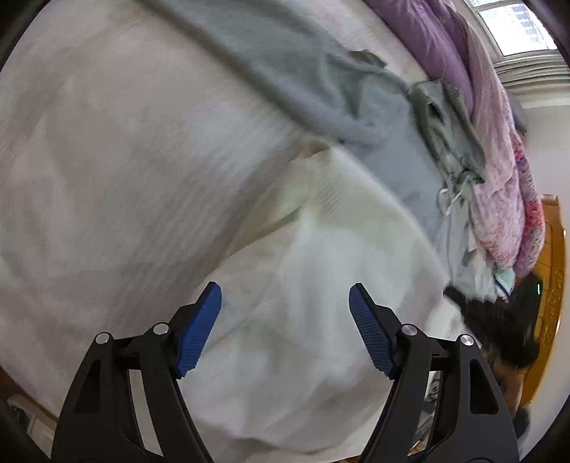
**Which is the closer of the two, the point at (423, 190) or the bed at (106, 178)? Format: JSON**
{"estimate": "bed at (106, 178)"}

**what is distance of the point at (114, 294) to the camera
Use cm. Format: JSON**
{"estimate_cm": 11.7}

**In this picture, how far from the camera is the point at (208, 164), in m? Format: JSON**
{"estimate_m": 0.147}

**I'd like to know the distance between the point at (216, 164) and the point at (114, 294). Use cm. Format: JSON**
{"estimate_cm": 12.3}

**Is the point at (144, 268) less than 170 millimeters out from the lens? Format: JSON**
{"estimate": true}

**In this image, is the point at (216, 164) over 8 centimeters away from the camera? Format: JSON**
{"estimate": true}

